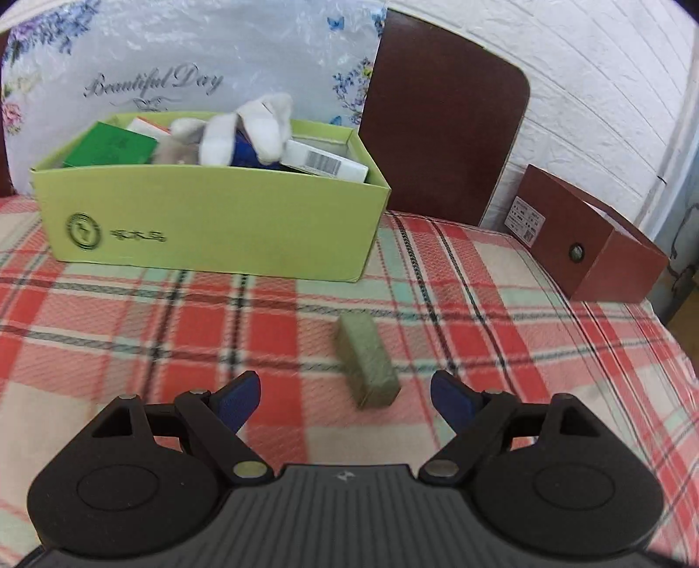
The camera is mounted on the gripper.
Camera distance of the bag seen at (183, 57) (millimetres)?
234 millimetres

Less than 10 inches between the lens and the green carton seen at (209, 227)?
yes

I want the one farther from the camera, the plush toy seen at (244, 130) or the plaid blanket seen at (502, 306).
the plaid blanket

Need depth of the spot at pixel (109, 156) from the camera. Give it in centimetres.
18 centimetres

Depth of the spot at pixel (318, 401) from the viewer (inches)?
7 inches

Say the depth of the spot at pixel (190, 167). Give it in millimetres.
175 millimetres

